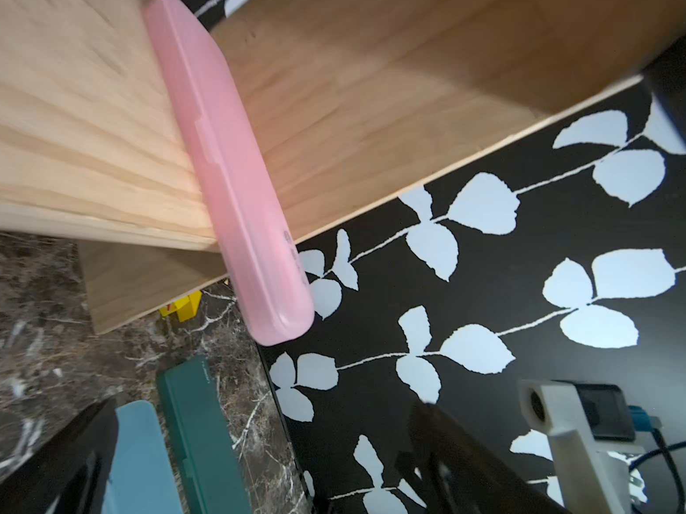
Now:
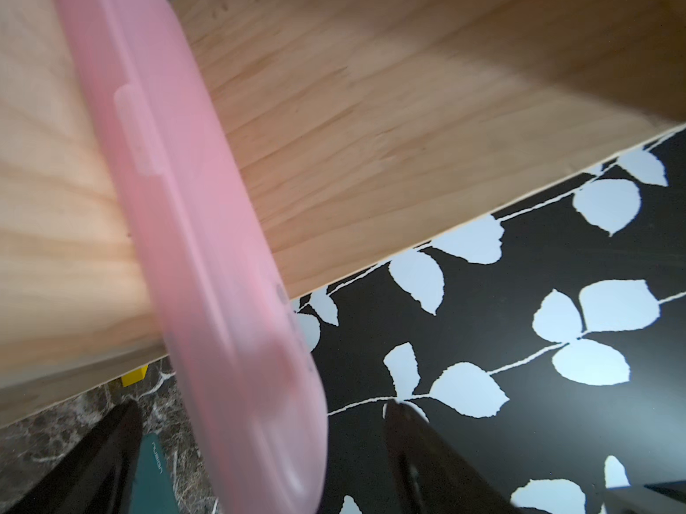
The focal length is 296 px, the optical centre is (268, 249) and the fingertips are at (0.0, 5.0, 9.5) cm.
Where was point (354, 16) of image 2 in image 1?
[341, 42]
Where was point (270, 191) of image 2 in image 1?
[282, 167]
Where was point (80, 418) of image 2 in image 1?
[152, 337]
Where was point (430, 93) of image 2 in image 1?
[391, 96]
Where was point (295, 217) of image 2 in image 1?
[299, 185]
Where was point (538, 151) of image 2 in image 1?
[460, 135]
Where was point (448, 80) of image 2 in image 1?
[403, 87]
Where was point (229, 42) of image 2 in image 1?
[256, 61]
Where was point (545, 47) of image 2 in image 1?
[467, 62]
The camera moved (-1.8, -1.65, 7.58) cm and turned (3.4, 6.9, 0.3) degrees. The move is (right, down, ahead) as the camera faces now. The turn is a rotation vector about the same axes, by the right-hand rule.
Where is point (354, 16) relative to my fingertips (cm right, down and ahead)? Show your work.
Same point in image 1: (341, 42)
Lens distortion: small
With the camera's turn undone = (341, 42) rotated by (-3.4, -6.9, -0.3) degrees = (301, 71)
Disparity in y = 71 − 16 = 55 px
Pixels from centre = 71 − 249 = -178 px
Depth = (focal length × move down − pixels from centre × move ahead) ÷ disparity = (296 × (-1.65) − (-178) × 7.58) ÷ 55 = (-488.4 − (-1349.24)) ÷ 55 = 860.84 ÷ 55 = 15.7 cm
Right of the camera ≈ 4.6 cm
Down from the camera ≈ -11.6 cm
Offset = (right, down, depth) − fingertips = (4.6, -11.6, 15.7) − (0.0, 5.0, 9.5) = (4.6, -16.6, 6.2) cm
Is that point where the fingertips would close? no
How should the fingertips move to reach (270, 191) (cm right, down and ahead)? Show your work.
Same point in image 1: (282, 167)
Lens distortion: small
With the camera's turn undone = (282, 167) rotated by (-3.4, -6.9, -0.3) degrees = (246, 186)
Disparity in x = 246 − 270 = -24 px
Pixels from centre = 246 − 268 = -22 px
Depth = (focal length × move right − pixels from centre × move ahead) ÷ disparity = (296 × (-1.8) − (-22) × 7.58) ÷ (-24) = (-532.8 − (-166.76)) ÷ (-24) = -366.04 ÷ (-24) = 15.3 cm
Right of the camera ≈ 0.1 cm
Down from the camera ≈ -2.8 cm
Offset = (right, down, depth) − fingertips = (0.1, -2.8, 15.3) − (0.0, 5.0, 9.5) = (0.1, -7.8, 5.8) cm
Is that point where the fingertips would close? no
